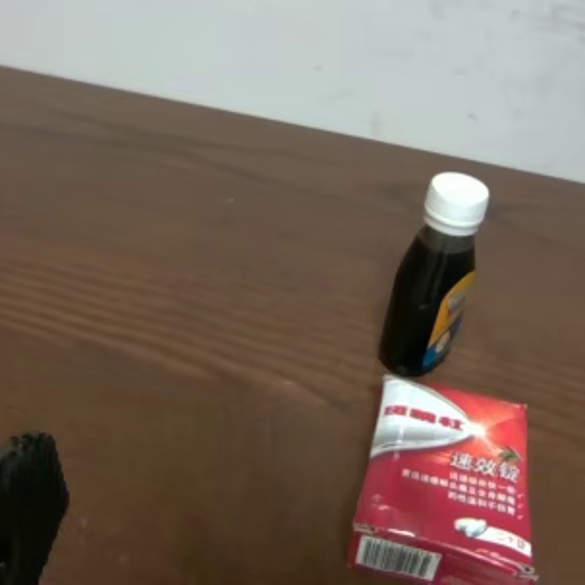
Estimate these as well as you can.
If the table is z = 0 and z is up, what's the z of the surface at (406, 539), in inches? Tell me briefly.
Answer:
It's 1.3 inches up.
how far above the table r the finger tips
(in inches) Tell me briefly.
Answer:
The tips are 6.6 inches up.
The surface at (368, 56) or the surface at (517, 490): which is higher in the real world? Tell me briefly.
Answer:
The surface at (368, 56) is higher.
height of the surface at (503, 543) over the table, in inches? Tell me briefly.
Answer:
It's 1.4 inches up.
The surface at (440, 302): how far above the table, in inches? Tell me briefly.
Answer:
It's 2.1 inches up.
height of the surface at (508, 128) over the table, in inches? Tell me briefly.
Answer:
Its height is 1.7 inches.
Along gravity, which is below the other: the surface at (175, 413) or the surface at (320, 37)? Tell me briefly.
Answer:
It's the surface at (175, 413).
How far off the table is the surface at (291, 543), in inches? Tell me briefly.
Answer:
Its height is 0.0 inches.
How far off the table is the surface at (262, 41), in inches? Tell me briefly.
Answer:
It's 3.1 inches up.
